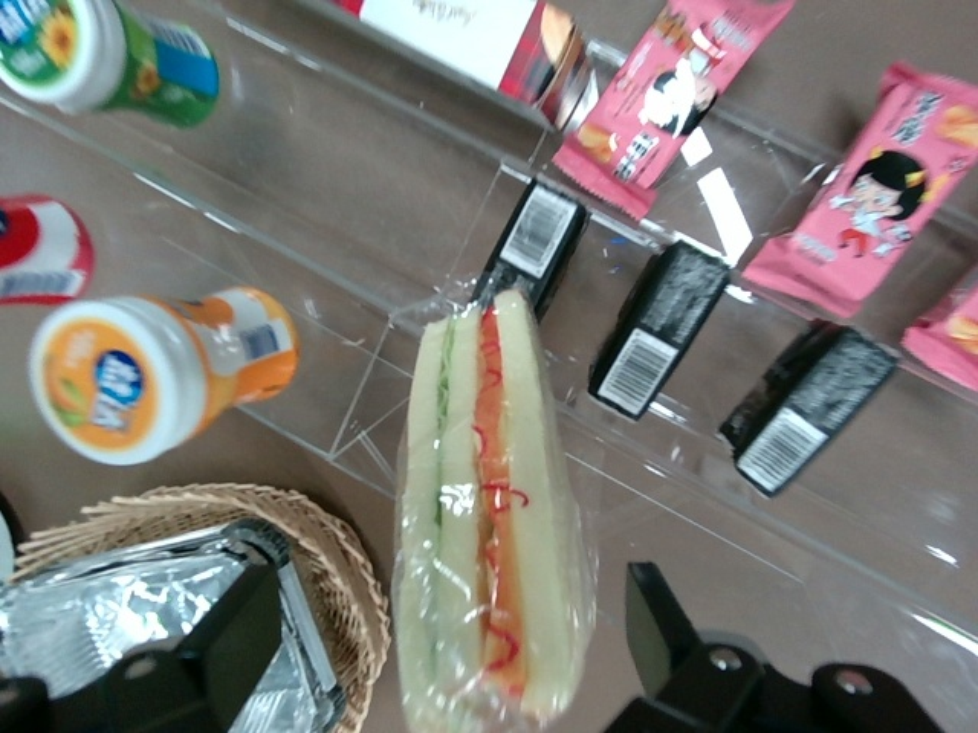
hand lateral shift for the flat wicker basket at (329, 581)	107 mm to the left
the red-labelled cup at (38, 252) approach-axis distance ahead of gripper	104 mm
tool tip to the orange-labelled cup at (161, 374)	113 mm
fingertips → the sandwich	30 mm
the crinkled foil container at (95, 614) camera distance	440 mm
the green-labelled cup at (115, 63) ahead of fingertips along the gripper's axis	110 mm
vertical error from the tool axis to the green-labelled cup at (115, 63), wrist view	168 mm up
